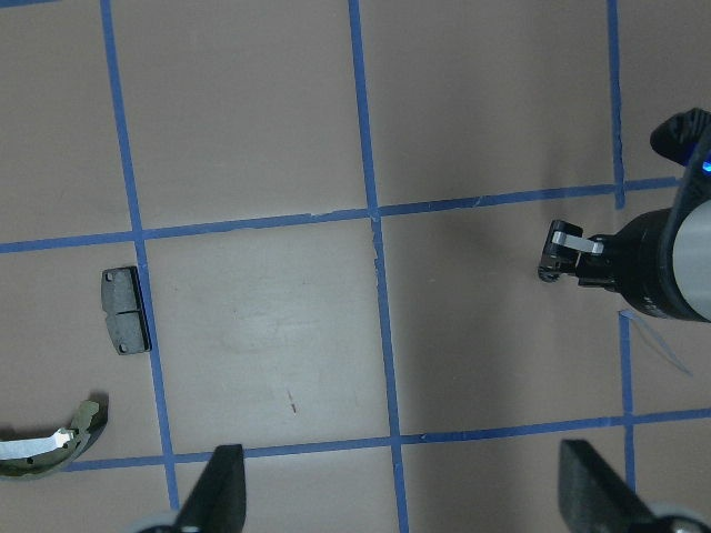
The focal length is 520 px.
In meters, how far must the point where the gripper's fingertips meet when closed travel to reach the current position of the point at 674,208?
0.24

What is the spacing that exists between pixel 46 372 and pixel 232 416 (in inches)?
7.93

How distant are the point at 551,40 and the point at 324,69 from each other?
8.62 inches

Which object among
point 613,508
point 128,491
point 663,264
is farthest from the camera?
point 128,491

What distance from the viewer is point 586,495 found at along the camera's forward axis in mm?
128

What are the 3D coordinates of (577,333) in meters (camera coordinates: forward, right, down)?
(0.523, 0.222, 0.066)

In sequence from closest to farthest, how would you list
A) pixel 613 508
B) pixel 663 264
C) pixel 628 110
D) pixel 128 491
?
pixel 613 508 < pixel 663 264 < pixel 628 110 < pixel 128 491

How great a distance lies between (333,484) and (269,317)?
19.2 centimetres

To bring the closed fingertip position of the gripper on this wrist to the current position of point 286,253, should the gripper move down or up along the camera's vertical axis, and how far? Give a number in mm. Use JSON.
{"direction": "up", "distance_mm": 73}

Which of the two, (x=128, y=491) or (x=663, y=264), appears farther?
(x=128, y=491)

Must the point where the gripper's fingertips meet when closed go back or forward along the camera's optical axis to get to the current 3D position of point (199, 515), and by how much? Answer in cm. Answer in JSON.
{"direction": "back", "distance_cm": 5.0}

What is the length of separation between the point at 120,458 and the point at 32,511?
119mm

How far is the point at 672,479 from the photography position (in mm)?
538

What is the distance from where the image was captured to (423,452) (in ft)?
1.77

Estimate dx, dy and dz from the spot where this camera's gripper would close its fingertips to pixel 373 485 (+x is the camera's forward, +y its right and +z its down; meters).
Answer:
(0.385, 0.004, 0.173)

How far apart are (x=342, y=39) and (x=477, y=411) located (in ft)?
1.30

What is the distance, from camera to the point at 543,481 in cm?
54.1

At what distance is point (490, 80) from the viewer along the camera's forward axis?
49.8cm

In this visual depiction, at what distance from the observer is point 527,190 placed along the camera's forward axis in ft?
1.67

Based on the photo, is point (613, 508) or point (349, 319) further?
point (349, 319)

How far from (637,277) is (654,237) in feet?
0.10

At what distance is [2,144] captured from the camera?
51.5 centimetres

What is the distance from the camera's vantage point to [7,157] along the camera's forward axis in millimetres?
516

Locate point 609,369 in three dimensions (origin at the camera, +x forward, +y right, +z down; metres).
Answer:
(0.526, 0.256, 0.103)

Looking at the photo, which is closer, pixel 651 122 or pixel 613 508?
pixel 613 508

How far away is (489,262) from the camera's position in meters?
0.52

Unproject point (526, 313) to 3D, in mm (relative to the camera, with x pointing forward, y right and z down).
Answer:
(522, 170, 46)
